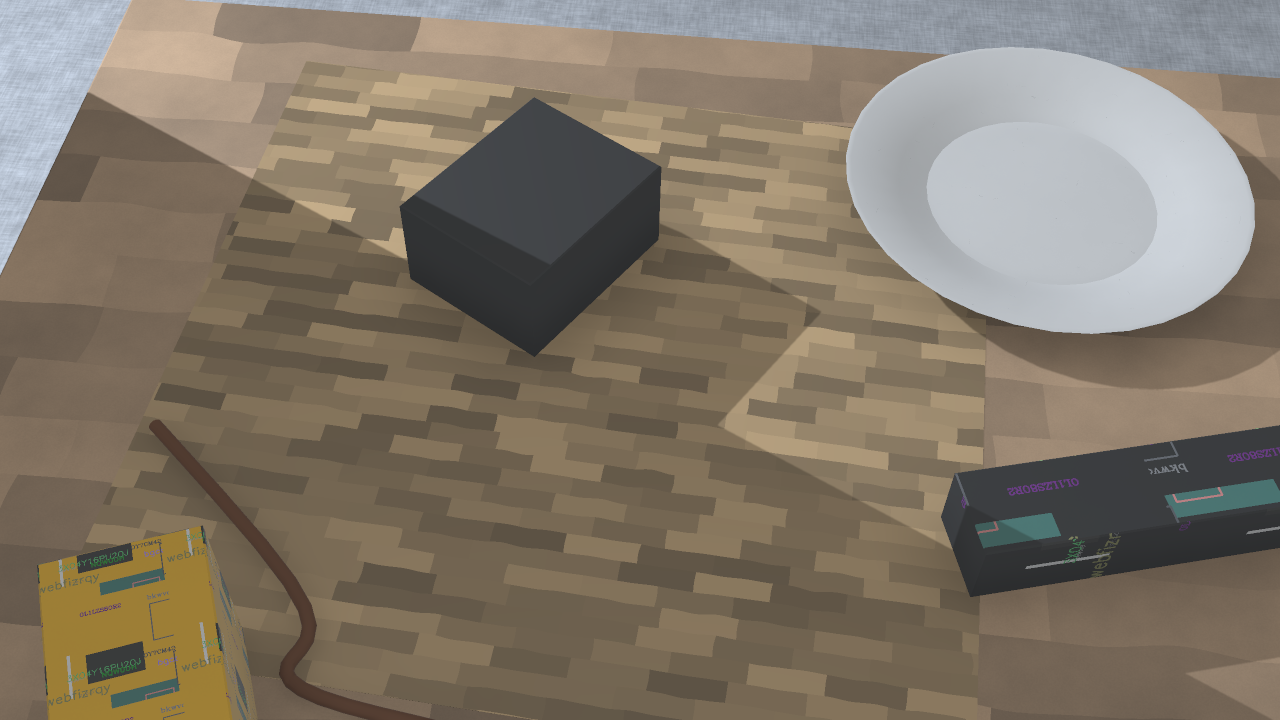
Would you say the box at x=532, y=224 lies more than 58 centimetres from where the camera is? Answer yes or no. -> Yes
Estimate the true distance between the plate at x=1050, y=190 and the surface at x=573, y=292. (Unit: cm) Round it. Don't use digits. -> Thirty centimetres
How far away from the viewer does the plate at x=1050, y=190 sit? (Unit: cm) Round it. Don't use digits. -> Eighty-eight centimetres
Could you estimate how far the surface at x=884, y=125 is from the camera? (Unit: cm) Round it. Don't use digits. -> Ninety centimetres
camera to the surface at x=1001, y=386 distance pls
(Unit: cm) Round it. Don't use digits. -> Eighty centimetres
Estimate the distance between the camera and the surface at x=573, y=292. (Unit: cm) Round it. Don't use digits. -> Eighty centimetres
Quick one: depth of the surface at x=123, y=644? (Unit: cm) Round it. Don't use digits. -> Fifty-nine centimetres
